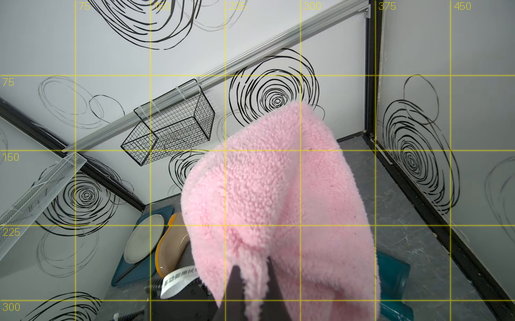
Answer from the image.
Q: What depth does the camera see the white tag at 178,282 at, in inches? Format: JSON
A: {"estimate_in": 9.1}
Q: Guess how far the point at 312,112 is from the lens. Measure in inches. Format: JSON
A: {"estimate_in": 4.9}
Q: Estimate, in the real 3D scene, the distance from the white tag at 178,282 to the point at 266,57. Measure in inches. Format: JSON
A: {"estimate_in": 22.9}
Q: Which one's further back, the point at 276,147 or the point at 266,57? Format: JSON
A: {"estimate": "point at 266,57"}
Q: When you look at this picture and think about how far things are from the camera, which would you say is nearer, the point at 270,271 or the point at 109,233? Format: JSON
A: {"estimate": "point at 270,271"}
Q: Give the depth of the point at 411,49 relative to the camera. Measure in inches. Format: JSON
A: {"estimate_in": 16.4}
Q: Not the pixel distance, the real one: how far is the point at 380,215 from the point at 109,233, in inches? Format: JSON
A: {"estimate_in": 43.2}
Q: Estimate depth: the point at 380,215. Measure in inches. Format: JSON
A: {"estimate_in": 19.7}
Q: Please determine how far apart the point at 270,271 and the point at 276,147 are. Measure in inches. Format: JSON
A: {"estimate_in": 2.3}
